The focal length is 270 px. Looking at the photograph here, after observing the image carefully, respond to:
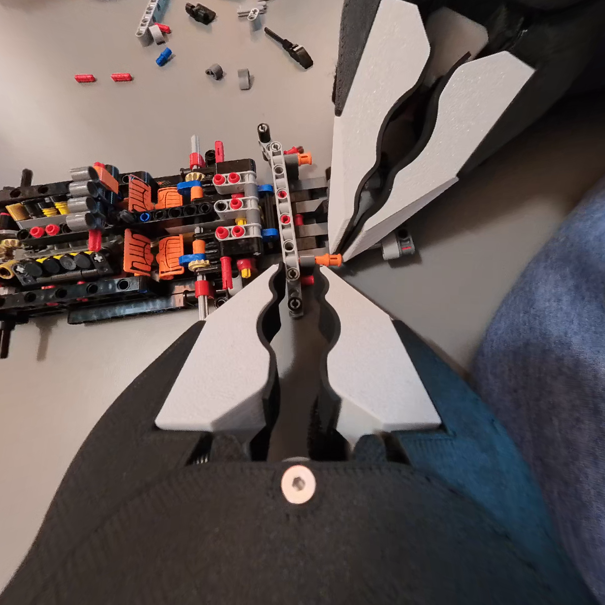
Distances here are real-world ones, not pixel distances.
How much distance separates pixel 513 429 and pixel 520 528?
8.6 centimetres

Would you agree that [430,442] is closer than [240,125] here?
Yes

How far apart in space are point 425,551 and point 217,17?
14.35 inches

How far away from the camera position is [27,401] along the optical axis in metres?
0.16

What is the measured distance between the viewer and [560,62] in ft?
0.32

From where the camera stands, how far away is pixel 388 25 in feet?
0.33

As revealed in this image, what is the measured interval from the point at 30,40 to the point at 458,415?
16.94 inches

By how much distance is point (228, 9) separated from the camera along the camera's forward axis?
0.786 feet

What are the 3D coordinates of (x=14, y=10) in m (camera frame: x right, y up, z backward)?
(-0.281, 0.284, -0.256)

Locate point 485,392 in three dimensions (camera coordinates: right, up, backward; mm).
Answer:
(86, -42, -131)

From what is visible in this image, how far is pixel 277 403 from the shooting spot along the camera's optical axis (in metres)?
0.13

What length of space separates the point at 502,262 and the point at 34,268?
255 mm

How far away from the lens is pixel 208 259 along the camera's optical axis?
14.6cm

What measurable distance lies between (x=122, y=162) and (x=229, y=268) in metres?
0.14

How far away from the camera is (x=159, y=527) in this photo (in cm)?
4.5

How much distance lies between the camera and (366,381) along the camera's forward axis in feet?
0.24

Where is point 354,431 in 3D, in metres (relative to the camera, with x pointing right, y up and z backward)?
(0.013, -0.032, -0.070)

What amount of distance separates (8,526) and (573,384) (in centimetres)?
26.5

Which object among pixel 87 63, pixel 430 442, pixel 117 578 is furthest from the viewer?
pixel 87 63

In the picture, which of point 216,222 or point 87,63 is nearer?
point 216,222

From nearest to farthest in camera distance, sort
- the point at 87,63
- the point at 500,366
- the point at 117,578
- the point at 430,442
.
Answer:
the point at 117,578 < the point at 430,442 < the point at 500,366 < the point at 87,63

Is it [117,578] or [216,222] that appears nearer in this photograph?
[117,578]

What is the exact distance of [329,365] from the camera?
3.08 inches
